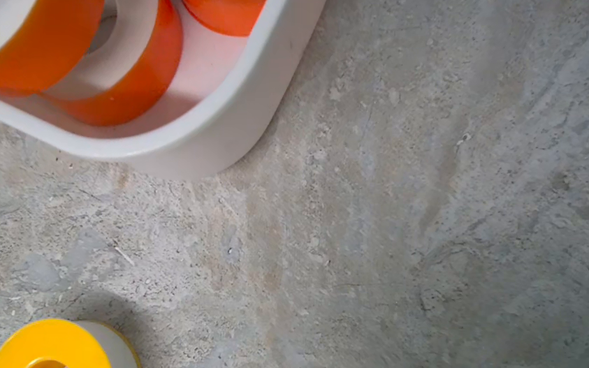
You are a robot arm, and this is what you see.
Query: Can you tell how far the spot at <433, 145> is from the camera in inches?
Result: 7.6 in.
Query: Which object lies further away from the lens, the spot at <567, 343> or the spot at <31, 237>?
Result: The spot at <31, 237>.
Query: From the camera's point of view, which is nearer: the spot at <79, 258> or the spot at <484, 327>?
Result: The spot at <484, 327>.
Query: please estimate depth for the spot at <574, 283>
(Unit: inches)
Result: 6.8 in.
